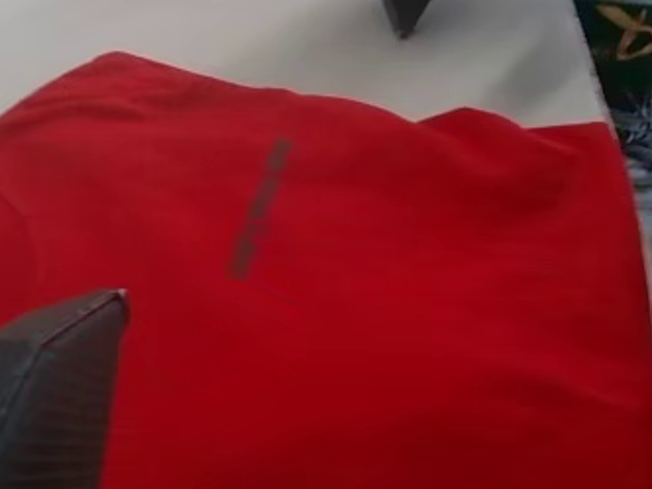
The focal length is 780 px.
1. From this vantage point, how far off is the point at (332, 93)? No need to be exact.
roughly 30 cm
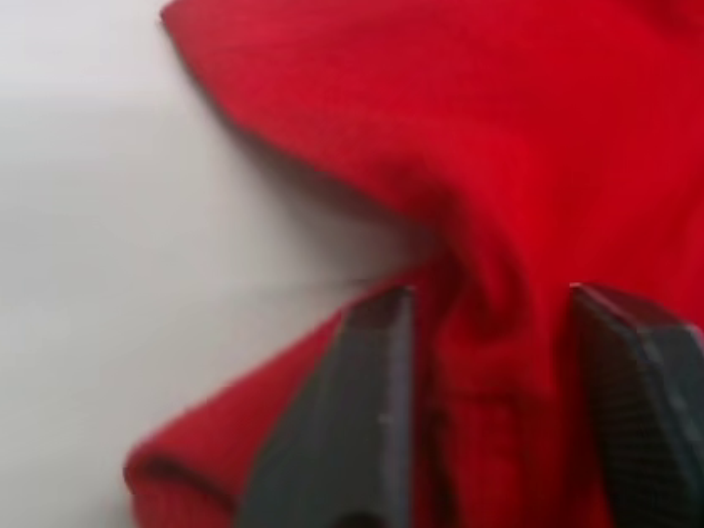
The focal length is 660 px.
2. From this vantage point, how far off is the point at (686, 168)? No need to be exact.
roughly 12 cm
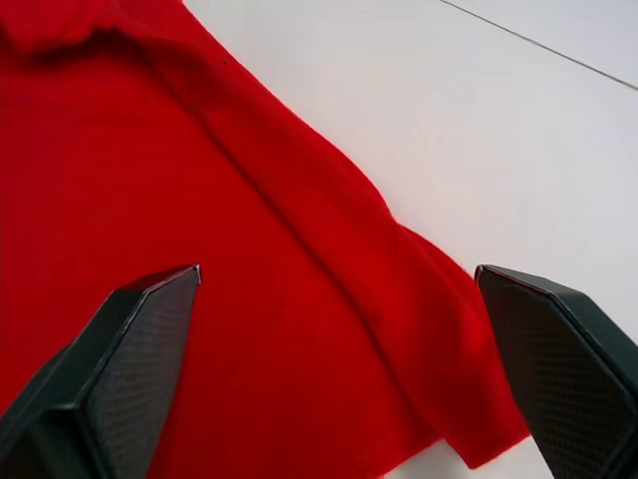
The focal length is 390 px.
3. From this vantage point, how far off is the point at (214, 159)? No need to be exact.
roughly 17 cm
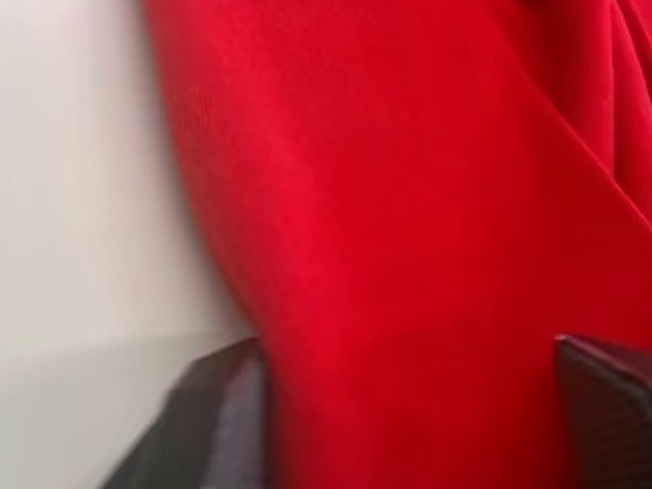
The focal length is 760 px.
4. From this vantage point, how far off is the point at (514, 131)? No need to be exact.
roughly 12 cm
